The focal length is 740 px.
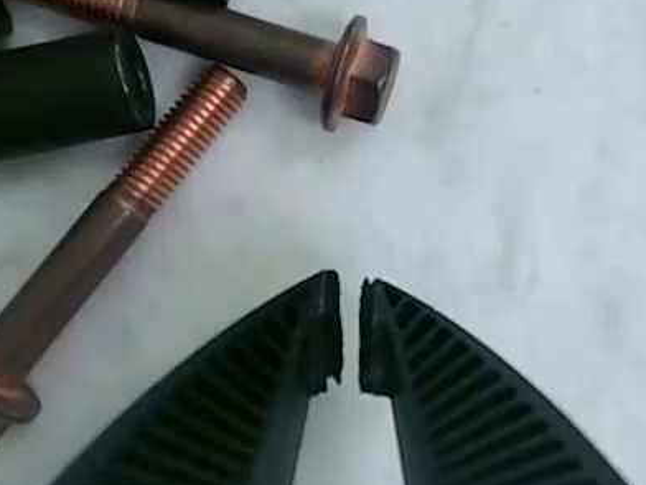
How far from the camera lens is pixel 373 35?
0.137m

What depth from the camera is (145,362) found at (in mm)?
136

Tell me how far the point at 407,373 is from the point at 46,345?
6.2cm

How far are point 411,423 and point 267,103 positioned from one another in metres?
0.066

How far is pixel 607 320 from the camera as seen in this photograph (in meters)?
0.131

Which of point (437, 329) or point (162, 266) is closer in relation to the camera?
point (437, 329)

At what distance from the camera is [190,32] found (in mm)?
126

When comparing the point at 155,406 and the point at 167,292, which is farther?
the point at 167,292

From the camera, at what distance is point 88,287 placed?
128mm

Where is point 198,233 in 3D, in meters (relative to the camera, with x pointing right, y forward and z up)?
(-0.022, 0.136, 0.002)

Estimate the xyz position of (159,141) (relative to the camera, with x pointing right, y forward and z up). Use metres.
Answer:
(-0.027, 0.128, 0.017)

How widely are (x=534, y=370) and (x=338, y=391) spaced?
0.117ft

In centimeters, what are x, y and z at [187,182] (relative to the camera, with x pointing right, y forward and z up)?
(-2.4, 13.7, 1.1)

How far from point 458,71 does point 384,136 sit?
0.018 m

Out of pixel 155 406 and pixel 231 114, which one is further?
pixel 231 114

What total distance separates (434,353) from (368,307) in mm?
16

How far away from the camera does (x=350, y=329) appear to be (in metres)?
0.134

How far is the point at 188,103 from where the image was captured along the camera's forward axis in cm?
12.9

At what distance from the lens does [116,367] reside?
0.136 meters

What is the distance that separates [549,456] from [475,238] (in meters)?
0.051

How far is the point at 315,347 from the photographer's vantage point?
11.8 centimetres
